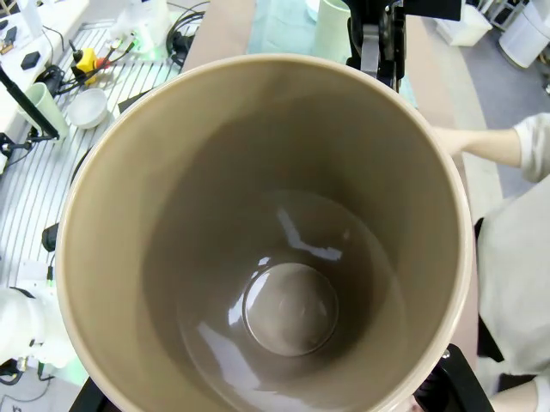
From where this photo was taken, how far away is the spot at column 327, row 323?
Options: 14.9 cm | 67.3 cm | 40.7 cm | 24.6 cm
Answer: 14.9 cm
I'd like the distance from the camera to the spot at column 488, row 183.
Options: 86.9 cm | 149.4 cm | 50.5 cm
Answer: 149.4 cm
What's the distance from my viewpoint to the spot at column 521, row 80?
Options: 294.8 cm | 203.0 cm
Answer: 203.0 cm
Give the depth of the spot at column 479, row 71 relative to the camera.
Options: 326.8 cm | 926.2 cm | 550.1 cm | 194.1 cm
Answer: 194.1 cm
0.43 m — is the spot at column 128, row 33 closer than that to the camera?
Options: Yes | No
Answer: No
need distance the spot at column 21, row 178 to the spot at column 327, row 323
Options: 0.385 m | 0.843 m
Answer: 0.843 m
